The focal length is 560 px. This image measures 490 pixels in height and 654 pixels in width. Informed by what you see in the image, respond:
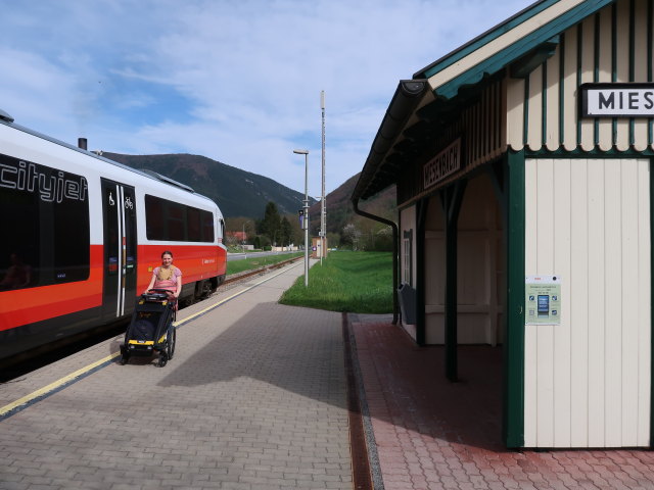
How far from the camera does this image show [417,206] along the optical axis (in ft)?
28.9

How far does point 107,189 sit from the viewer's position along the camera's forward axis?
29.1 feet

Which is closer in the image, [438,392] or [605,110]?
[605,110]

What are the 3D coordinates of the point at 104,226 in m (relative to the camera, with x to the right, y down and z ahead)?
(-3.45, -0.29, 8.66)

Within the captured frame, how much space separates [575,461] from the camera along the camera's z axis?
14.3 feet

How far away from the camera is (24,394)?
597cm

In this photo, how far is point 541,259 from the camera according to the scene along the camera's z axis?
15.0 ft

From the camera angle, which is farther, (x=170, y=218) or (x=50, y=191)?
(x=170, y=218)

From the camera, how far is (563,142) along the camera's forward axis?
4.52m

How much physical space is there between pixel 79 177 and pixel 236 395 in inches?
157

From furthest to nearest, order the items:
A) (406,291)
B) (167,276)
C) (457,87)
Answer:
(406,291)
(167,276)
(457,87)

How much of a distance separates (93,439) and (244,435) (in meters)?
1.27

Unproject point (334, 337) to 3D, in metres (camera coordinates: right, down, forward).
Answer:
(0.14, 1.68, 10.11)

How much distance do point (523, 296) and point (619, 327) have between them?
33.3 inches

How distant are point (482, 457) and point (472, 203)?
4.88 m

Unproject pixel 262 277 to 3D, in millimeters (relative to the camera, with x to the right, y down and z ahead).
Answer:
(-3418, 1695, 29359)

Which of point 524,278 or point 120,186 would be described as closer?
point 524,278

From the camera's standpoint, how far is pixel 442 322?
8922mm

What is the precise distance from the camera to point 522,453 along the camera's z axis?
455cm

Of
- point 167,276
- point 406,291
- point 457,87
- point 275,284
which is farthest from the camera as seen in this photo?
point 275,284

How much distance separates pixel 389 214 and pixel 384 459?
204 feet

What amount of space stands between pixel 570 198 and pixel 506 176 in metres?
0.56

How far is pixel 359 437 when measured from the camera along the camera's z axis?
16.1ft
